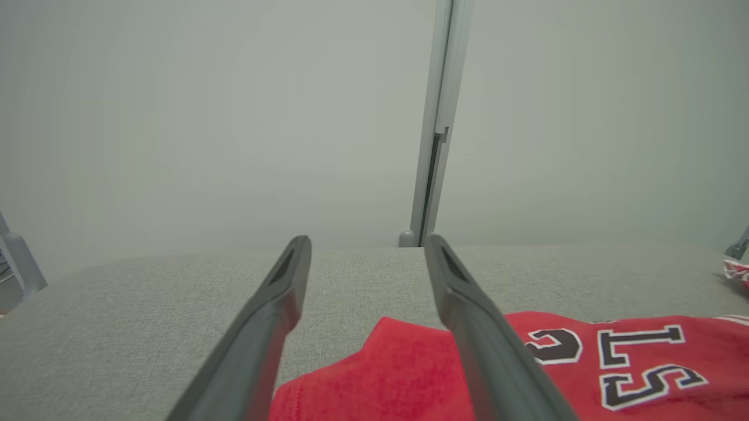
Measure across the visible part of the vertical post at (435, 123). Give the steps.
Real size ≈ 7.0 cm
Edges: (422, 121), (453, 126)
Size in the image = √((453 - 422)² + (126 - 121)²) = 31 px
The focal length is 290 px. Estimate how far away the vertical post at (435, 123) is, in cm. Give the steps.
Distance = focal length · real size / size in the image = 290 · 7.0 / 31 = 65.5 cm
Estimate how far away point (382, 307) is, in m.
0.295
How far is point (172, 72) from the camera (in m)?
0.544
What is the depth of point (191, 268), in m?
0.360
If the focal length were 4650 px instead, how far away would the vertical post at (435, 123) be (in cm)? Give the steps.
Distance = focal length · real size / size in the image = 4650 · 7.0 / 31 = 1050.0 cm
